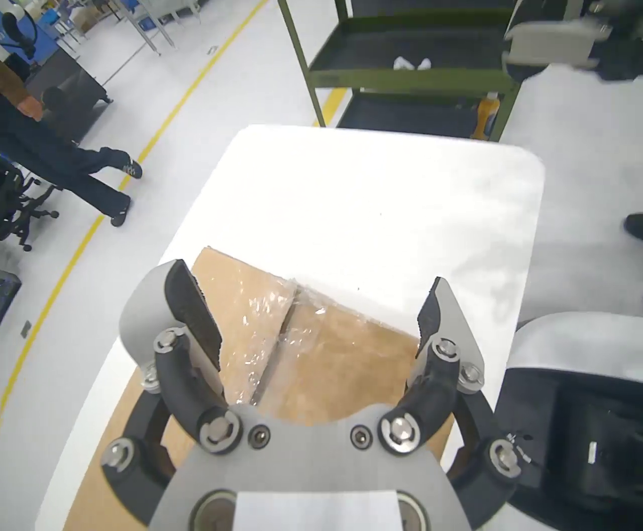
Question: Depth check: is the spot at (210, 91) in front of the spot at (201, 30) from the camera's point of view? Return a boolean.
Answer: true

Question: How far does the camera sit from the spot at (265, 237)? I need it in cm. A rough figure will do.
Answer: 43 centimetres

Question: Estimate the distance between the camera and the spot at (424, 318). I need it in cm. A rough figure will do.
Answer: 11 centimetres

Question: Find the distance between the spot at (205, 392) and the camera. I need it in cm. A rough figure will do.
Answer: 7 centimetres

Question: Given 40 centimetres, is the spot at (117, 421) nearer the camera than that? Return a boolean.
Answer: true

